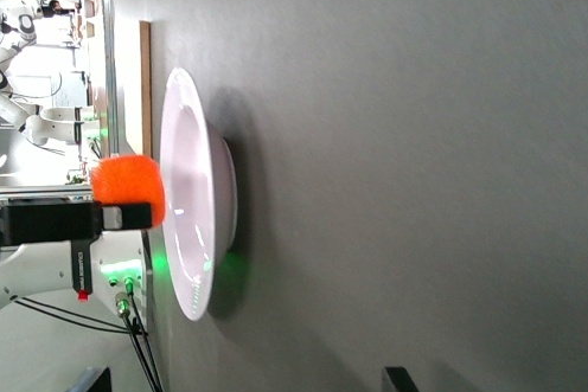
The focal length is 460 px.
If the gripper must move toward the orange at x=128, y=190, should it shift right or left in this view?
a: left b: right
a
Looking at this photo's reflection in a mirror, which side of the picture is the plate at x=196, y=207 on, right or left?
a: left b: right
b
